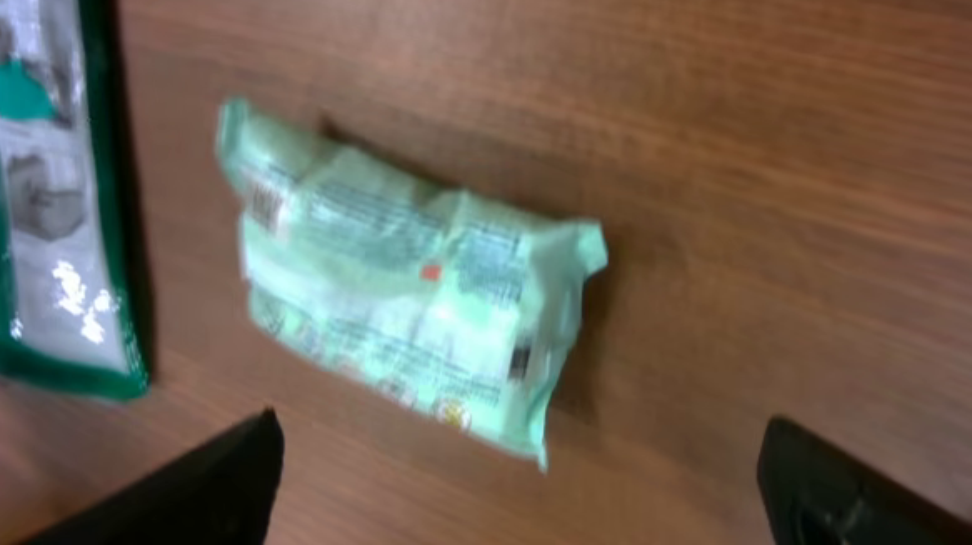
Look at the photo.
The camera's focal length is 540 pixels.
What lateral offset do the fingertips have to make up to be aligned with the green package at x=415, y=279? (Unit: inches)
1.2 inches to the left
How much distance separates the camera from the green package at x=415, y=279? (Unit: inches)
6.0 inches
